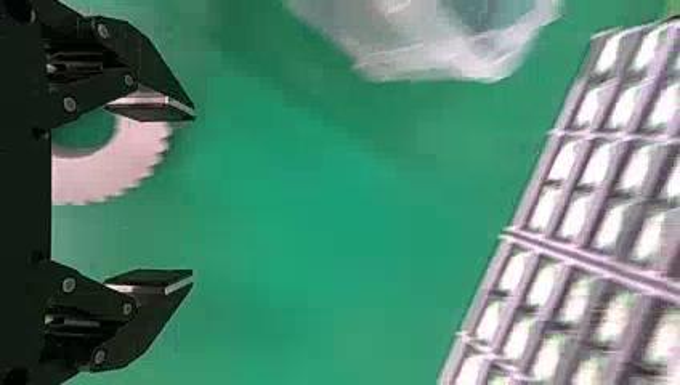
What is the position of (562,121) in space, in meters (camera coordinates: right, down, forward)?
(0.329, -0.112, 0.513)

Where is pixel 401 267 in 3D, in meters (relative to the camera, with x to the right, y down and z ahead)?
(0.074, 0.088, 0.427)

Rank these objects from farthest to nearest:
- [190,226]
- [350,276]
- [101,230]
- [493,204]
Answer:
[493,204] → [350,276] → [190,226] → [101,230]

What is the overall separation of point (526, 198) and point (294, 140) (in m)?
0.377

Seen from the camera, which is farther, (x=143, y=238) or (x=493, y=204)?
(x=493, y=204)

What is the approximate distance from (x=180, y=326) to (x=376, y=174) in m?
0.239

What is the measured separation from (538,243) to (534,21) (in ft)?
1.076

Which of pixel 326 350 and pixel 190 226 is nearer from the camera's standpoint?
pixel 190 226

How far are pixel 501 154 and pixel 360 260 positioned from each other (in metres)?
0.251

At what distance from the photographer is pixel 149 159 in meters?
0.261

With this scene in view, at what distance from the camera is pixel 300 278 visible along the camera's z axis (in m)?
0.357

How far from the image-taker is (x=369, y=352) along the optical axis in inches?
16.96

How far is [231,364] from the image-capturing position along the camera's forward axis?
0.340m

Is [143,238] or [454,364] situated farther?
[454,364]

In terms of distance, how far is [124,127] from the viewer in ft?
0.810

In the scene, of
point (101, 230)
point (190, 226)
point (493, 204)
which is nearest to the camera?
point (101, 230)

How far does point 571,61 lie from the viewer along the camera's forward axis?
50.8 cm

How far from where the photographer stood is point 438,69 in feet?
0.832

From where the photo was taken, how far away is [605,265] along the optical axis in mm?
406

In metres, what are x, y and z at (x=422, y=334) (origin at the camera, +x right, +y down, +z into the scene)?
(0.111, 0.191, 0.475)

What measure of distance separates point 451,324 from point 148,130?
0.458 m

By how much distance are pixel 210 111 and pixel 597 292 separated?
1.512ft

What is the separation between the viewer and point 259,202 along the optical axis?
31.7 cm
